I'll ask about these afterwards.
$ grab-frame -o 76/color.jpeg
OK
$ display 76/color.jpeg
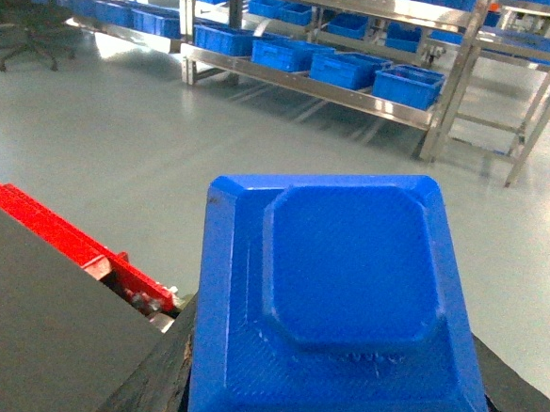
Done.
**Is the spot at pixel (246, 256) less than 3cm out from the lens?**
No.

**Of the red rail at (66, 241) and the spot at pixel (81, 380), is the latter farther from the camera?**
No.

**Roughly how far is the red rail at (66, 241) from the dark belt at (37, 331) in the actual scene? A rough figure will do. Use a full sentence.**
Going straight from the red rail at (66, 241) to the dark belt at (37, 331) covers 13cm.

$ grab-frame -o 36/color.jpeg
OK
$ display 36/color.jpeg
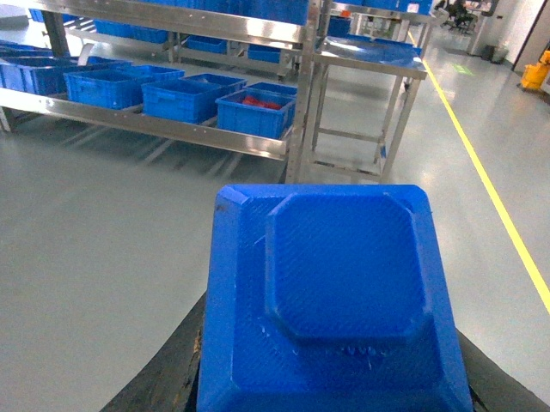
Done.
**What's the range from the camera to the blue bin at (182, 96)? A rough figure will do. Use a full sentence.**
From where the picture was taken, the blue bin at (182, 96) is about 184cm away.

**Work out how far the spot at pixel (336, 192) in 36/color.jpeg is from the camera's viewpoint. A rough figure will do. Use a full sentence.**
The z-distance from the camera to the spot at pixel (336, 192) in 36/color.jpeg is 7cm.

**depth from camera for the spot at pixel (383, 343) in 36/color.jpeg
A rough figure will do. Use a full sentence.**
The spot at pixel (383, 343) in 36/color.jpeg lies at roughly 6cm from the camera.

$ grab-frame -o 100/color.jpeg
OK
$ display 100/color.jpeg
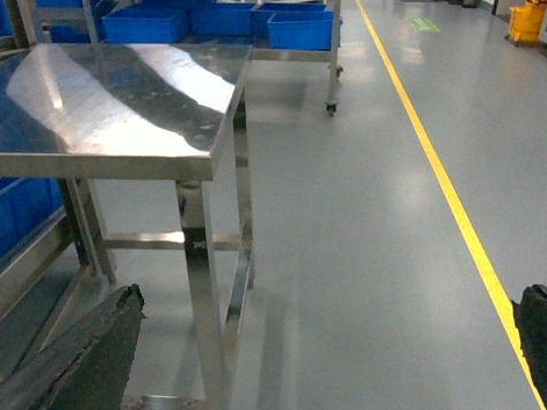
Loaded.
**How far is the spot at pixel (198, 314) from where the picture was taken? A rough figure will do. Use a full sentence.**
The spot at pixel (198, 314) is at a depth of 79cm.

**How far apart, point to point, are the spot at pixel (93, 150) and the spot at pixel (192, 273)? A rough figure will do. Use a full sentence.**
The spot at pixel (93, 150) and the spot at pixel (192, 273) sit about 24cm from each other.

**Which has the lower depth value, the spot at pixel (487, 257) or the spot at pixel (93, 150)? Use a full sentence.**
In the depth comparison of the spot at pixel (487, 257) and the spot at pixel (93, 150), the closer one is the spot at pixel (93, 150).

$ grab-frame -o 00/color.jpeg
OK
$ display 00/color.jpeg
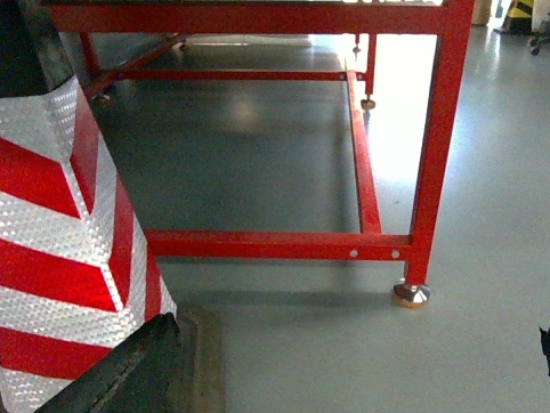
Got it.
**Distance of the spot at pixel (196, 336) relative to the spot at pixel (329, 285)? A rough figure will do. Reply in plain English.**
Straight-line distance, the spot at pixel (329, 285) to the spot at pixel (196, 336): 31cm.

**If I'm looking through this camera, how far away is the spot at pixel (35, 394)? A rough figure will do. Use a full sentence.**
Measured from the camera, the spot at pixel (35, 394) is 62cm away.

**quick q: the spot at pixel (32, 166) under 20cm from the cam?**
No.

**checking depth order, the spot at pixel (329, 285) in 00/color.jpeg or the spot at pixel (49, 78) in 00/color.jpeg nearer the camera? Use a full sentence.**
The nearer to the camera, of the spot at pixel (329, 285) in 00/color.jpeg and the spot at pixel (49, 78) in 00/color.jpeg, is the spot at pixel (49, 78) in 00/color.jpeg.

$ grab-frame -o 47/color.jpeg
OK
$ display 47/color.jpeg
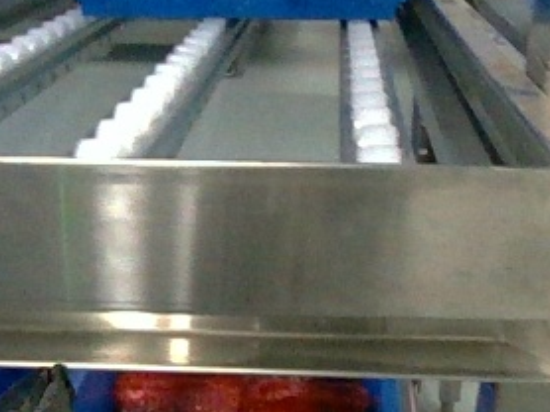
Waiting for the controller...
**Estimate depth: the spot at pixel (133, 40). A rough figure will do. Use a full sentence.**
The spot at pixel (133, 40) appears at a camera distance of 82cm.

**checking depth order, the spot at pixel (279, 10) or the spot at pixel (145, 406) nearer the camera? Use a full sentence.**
Checking the spot at pixel (279, 10) against the spot at pixel (145, 406), the one with less depth is the spot at pixel (279, 10).

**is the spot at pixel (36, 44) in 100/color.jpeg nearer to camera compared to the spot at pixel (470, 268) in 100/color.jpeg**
Yes.

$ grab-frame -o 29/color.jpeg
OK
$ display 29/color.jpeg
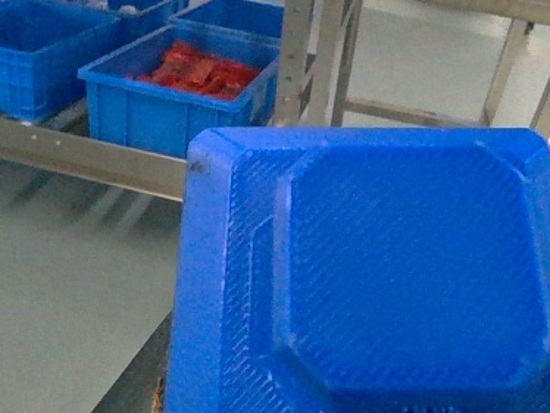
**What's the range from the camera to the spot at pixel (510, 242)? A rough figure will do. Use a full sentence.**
The range from the camera to the spot at pixel (510, 242) is 6cm.

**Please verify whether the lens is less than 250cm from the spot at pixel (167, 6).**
Yes.

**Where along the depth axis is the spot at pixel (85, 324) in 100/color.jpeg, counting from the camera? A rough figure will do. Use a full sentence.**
In camera coordinates, the spot at pixel (85, 324) in 100/color.jpeg has a depth of 9cm.

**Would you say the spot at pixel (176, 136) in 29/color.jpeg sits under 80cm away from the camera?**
No.

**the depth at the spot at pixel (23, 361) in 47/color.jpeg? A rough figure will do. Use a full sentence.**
In camera coordinates, the spot at pixel (23, 361) in 47/color.jpeg has a depth of 35cm.

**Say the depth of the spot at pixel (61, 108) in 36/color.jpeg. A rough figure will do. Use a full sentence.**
The picture puts the spot at pixel (61, 108) in 36/color.jpeg at a depth of 195cm.

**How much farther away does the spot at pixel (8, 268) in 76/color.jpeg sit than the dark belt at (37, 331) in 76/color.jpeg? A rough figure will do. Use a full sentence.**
From the camera, the spot at pixel (8, 268) in 76/color.jpeg is more distant than the dark belt at (37, 331) in 76/color.jpeg by 6cm.

